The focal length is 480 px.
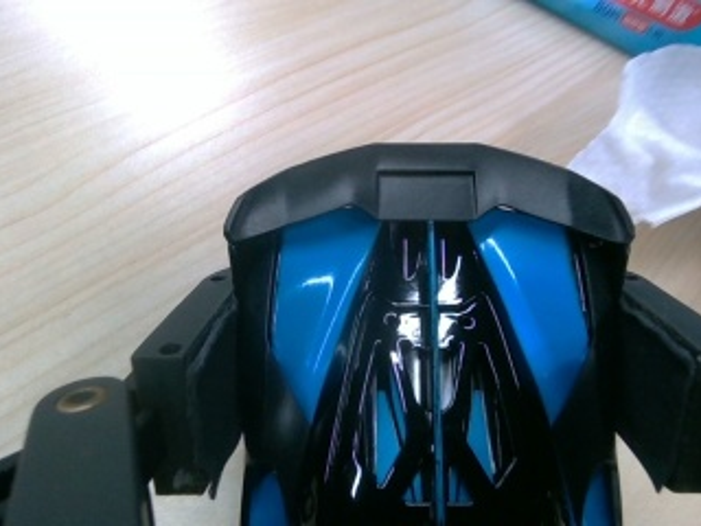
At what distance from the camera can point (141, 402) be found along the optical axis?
0.223 feet

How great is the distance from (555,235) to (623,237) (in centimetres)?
1.0

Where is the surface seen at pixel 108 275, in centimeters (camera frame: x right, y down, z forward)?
(-7.3, 0.4, 14.7)

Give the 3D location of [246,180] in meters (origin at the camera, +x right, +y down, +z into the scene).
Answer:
(-0.037, -0.029, 0.172)

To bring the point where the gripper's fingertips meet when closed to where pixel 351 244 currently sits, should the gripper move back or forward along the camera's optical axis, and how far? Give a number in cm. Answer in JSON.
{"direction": "back", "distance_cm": 3.7}

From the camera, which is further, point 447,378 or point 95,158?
point 95,158

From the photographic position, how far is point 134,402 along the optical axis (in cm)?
6.8

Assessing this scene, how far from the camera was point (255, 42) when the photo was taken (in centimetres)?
21.5

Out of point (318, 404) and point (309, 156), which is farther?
point (309, 156)

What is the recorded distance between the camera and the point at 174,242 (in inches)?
6.12

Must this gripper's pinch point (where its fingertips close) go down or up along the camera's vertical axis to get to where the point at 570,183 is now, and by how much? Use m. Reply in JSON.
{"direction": "up", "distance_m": 0.020}

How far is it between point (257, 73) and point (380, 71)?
54 mm

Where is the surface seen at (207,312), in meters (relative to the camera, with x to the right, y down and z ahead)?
(-0.023, 0.008, 0.078)

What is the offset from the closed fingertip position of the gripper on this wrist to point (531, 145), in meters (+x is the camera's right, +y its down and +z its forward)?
(0.061, -0.057, 0.083)

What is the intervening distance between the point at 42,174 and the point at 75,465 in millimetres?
143

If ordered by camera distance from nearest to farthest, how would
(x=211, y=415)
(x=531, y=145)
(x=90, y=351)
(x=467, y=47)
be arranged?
(x=211, y=415) → (x=90, y=351) → (x=531, y=145) → (x=467, y=47)

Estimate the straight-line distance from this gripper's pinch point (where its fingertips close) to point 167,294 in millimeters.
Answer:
77

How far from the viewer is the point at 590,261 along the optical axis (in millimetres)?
74

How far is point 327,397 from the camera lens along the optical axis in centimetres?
7.6

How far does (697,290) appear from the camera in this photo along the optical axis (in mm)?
164

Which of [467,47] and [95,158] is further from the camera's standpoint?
[467,47]

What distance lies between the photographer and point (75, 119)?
18.0 cm

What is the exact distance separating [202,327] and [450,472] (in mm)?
45

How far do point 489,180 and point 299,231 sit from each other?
3.1cm

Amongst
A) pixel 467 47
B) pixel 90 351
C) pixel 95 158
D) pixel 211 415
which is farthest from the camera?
pixel 467 47

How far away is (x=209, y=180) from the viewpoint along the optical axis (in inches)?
6.70

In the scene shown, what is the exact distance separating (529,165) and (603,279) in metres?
0.022
